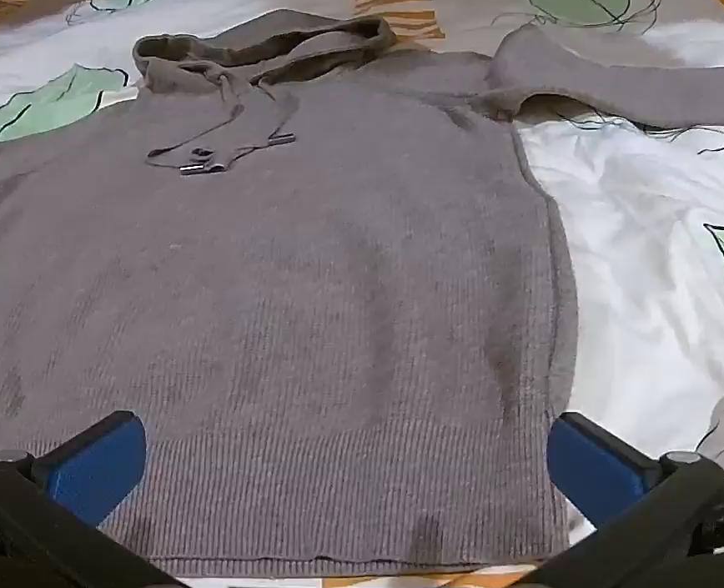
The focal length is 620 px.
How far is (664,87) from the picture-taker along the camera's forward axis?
44.3 cm

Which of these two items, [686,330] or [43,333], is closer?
[686,330]

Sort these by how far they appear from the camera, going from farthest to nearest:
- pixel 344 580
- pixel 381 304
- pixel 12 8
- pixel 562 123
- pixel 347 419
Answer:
pixel 12 8 > pixel 562 123 > pixel 381 304 > pixel 347 419 > pixel 344 580

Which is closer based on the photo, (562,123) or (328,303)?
(328,303)

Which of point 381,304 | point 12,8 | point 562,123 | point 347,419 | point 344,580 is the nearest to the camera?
point 344,580

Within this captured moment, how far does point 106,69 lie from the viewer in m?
0.71

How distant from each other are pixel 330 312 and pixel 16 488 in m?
0.23

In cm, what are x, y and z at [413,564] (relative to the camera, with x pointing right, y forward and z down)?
(1.8, 20.6, 9.6)

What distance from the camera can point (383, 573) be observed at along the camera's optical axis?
0.672 ft

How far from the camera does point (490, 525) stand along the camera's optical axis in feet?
0.68

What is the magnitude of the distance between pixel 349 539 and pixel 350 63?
44.5cm

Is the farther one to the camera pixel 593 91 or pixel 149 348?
pixel 593 91

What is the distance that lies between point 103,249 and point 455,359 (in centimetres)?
24.2

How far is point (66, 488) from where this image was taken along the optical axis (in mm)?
92

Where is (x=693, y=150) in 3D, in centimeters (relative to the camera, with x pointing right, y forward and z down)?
(22.5, 37.1, -9.6)

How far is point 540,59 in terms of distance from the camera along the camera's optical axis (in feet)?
1.49

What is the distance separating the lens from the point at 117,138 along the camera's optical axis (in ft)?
1.64

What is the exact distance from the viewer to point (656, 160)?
0.36 metres

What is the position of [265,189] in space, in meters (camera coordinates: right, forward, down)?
(-0.063, 0.401, -0.068)

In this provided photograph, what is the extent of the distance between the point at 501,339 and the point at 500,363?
0.041 feet

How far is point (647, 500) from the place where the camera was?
0.07 m

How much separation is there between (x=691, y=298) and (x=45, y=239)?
0.40m

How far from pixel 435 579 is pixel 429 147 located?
292 mm
